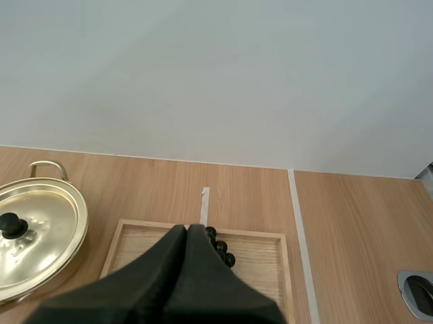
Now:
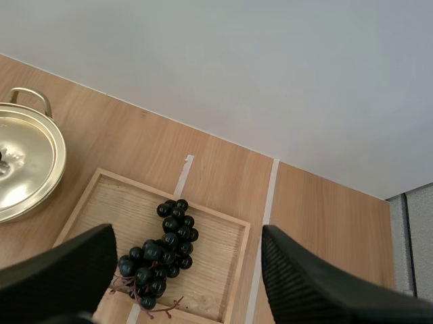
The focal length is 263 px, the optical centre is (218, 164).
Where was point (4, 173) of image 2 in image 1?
[32, 241]
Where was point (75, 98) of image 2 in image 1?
[87, 165]
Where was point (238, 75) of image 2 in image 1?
[227, 95]
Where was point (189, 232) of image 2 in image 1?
[225, 256]
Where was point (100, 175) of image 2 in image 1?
[123, 225]
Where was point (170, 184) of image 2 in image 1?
[194, 218]
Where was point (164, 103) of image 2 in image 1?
[169, 146]
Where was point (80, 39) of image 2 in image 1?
[82, 109]
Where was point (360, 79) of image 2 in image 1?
[337, 60]
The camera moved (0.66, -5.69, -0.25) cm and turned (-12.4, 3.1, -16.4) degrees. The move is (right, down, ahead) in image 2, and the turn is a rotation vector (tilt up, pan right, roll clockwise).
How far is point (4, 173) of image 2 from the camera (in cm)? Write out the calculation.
Match in image 1: (32, 241)
Lens distortion: small
With the camera's turn undone = (32, 241) rotated by (12.4, -3.1, 16.4) degrees = (7, 127)
Shift in y = 127 - 173 = -46 px
Pixels from centre = 127 - 164 = -37 px
Depth = (focal length * move down - pixels from centre * move ahead) / shift = (263 * (-5.69) - (-37) * (-0.25)) / (-46) = (-1496.47 - 9.25) / (-46) = -1505.72 / (-46) = 32.7 cm
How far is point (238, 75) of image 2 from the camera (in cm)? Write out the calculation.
Match in image 1: (227, 95)
Lens distortion: small
With the camera's turn undone = (227, 95) rotated by (12.4, -3.1, 16.4) degrees = (242, 34)
Shift in y = 34 - 75 = -41 px
Pixels from centre = 34 - 164 = -130 px
Depth = (focal length * move down - pixels from centre * move ahead) / shift = (263 * (-5.69) - (-130) * (-0.25)) / (-41) = (-1496.47 - 32.5) / (-41) = -1528.97 / (-41) = 37.3 cm
